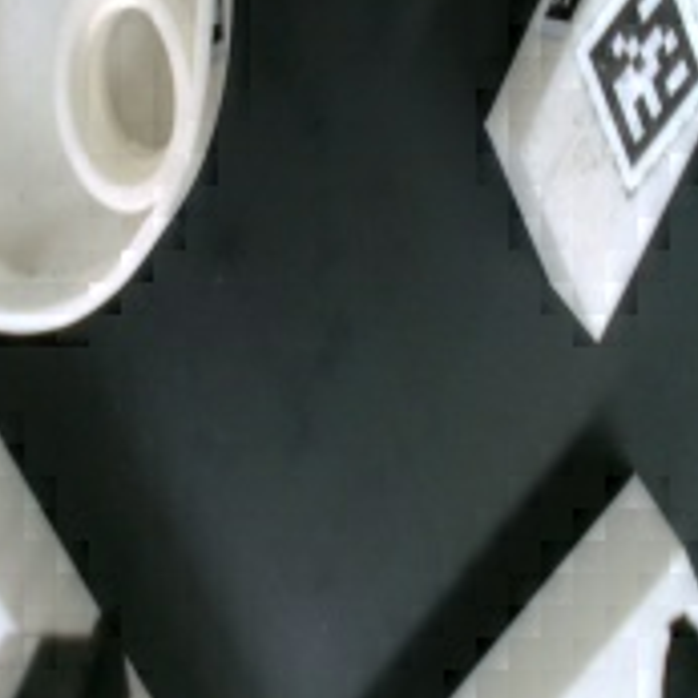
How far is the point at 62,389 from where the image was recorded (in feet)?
0.643

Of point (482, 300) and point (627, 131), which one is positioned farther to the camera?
point (482, 300)

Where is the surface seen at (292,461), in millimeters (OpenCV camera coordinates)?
(-18, 20, 203)

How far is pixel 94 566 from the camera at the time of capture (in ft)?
0.676

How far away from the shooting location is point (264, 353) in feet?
0.645

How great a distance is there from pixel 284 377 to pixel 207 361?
0.024 metres

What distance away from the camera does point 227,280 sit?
19.2cm

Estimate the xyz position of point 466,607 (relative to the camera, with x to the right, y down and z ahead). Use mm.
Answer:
(39, 49, 213)

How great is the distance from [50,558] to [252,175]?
9.1cm

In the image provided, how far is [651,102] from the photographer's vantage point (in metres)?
0.153

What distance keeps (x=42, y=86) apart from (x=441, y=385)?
4.90 inches

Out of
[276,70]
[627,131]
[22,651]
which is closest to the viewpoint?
[22,651]

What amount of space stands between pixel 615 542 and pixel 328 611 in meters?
0.092

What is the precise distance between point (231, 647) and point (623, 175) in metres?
0.144

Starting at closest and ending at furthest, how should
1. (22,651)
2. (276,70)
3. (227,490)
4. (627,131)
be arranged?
(22,651), (627,131), (276,70), (227,490)

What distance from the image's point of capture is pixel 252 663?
214 millimetres

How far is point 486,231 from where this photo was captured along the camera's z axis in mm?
193

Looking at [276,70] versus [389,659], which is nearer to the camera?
[276,70]

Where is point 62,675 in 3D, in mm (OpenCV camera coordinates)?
(-33, 21, 74)

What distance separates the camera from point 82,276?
17.2 cm

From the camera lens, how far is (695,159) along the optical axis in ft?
0.630

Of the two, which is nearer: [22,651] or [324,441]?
[22,651]

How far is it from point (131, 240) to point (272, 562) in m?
0.079
